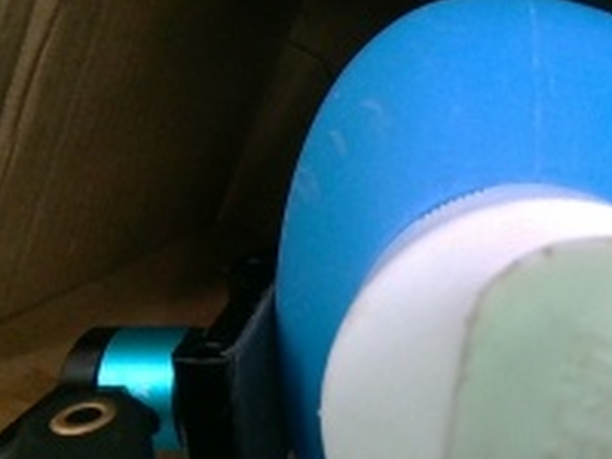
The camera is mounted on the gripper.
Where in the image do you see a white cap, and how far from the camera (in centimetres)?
(x=540, y=402), 5.7 cm
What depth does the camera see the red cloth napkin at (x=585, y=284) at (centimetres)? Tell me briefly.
There isn't a red cloth napkin in this view.
